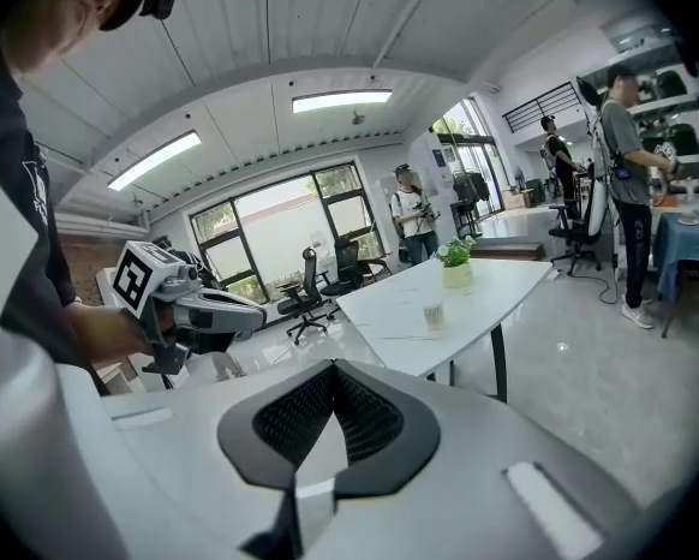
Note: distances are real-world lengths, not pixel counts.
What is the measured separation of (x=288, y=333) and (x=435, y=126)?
19.988 ft

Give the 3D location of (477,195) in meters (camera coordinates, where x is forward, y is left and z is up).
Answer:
(3.757, -3.210, 2.057)

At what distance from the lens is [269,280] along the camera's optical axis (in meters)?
3.337

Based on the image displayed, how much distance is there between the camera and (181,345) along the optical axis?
6.42 inches

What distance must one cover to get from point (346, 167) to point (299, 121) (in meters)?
1.581

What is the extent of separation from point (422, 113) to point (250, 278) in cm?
459.4

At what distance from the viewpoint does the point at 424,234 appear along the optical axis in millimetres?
2137

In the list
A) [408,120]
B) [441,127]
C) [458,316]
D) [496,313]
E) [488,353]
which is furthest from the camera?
[441,127]

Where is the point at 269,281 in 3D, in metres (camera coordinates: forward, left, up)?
(3.340, 1.557, -0.043)

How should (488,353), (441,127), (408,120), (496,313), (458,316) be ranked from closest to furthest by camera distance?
(496,313), (458,316), (488,353), (408,120), (441,127)

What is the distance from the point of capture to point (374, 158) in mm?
3299

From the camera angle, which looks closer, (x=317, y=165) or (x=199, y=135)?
(x=199, y=135)

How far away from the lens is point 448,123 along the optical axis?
3.949 meters

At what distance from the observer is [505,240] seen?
2486 millimetres

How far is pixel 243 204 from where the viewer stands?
3.005 m

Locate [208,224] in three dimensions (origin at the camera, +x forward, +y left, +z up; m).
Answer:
(2.873, 2.759, 1.081)

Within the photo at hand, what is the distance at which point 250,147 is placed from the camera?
2150mm

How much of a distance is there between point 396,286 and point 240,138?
280.5 cm

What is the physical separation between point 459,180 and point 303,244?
384.4cm

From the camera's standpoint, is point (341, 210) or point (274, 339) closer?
point (274, 339)

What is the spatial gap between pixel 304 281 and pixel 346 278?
24.53 inches

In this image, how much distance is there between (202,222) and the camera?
9.297 ft

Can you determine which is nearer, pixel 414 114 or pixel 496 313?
pixel 496 313
